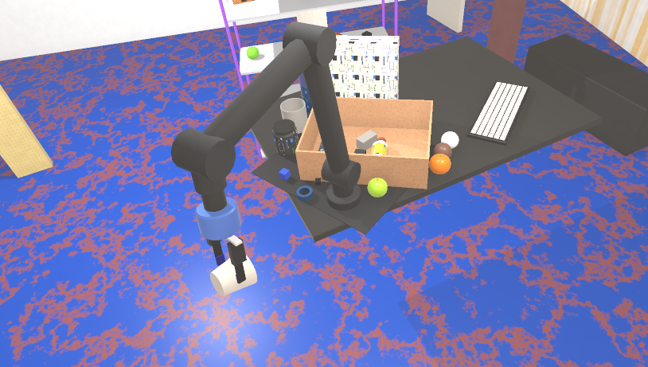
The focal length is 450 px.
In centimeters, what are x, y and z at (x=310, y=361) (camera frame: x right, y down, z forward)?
(-5.7, 72.8, 186.2)

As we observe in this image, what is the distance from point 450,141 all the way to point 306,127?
46.8 cm

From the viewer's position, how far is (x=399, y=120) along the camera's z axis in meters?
1.58

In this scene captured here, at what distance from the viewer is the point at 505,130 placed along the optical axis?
59.79 inches

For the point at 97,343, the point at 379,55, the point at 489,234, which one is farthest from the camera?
the point at 489,234

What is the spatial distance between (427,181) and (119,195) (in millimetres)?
2039

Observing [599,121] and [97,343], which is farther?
[97,343]

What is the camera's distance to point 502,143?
1485 millimetres

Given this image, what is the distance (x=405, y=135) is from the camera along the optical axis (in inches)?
61.82

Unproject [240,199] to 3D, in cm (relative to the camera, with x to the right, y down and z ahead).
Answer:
(-47.6, 9.1, 259.4)

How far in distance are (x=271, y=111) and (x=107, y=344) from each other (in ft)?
4.18

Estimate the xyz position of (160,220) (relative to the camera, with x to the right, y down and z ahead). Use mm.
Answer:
(-916, 205, 2540)

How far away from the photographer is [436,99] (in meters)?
1.72

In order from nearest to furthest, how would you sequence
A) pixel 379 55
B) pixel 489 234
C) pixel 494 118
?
pixel 379 55 → pixel 494 118 → pixel 489 234

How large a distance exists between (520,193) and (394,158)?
1.38 metres

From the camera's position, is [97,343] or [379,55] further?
[97,343]

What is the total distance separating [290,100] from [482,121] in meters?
0.68

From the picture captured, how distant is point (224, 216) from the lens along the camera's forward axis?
874 mm

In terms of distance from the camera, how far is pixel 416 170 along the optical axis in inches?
52.59

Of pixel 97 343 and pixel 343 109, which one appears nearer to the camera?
pixel 343 109

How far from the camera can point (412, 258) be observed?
217.8cm

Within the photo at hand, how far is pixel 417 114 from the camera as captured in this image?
5.074 feet

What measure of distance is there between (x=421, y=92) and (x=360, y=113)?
0.32 m
